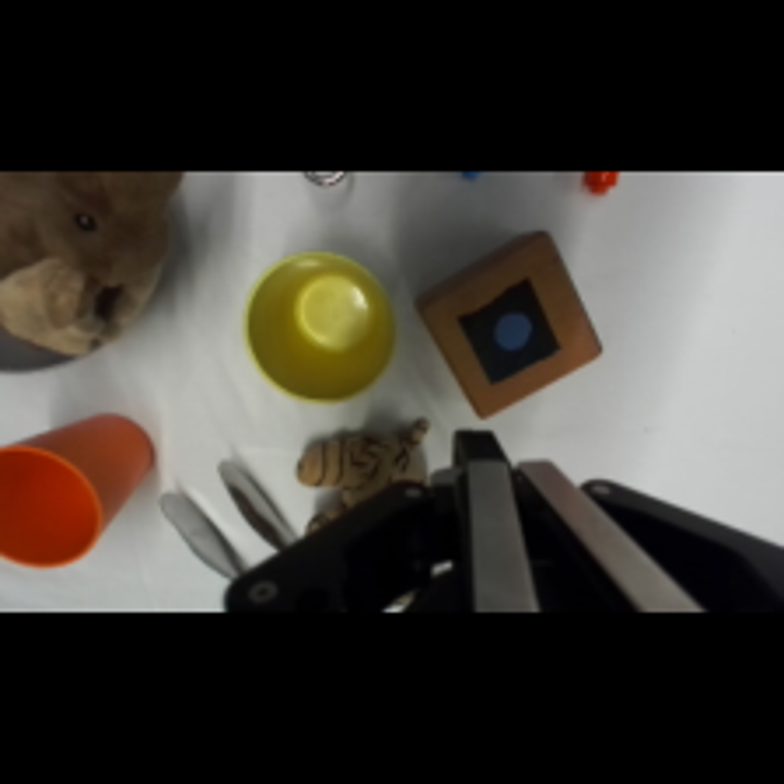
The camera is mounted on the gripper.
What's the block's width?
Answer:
about 0.088 meters
